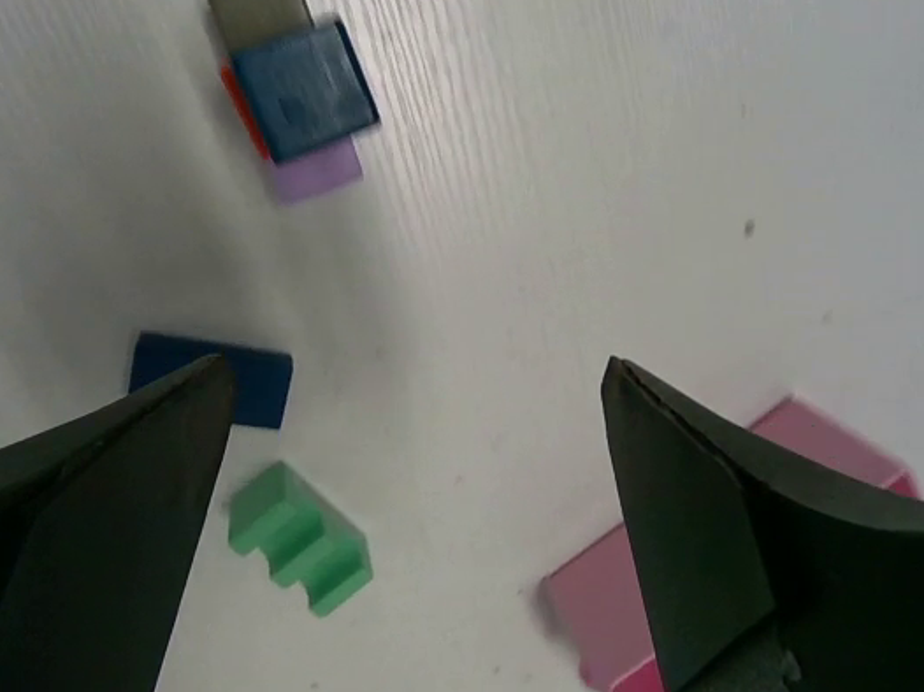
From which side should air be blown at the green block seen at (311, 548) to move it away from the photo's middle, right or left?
Right.

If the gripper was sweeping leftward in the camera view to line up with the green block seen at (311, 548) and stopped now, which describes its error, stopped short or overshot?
Stopped short.

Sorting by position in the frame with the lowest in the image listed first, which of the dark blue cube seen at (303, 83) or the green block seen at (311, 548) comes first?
The green block.

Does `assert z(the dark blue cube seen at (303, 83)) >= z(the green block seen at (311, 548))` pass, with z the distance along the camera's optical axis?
No.

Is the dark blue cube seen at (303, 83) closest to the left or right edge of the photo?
Left.

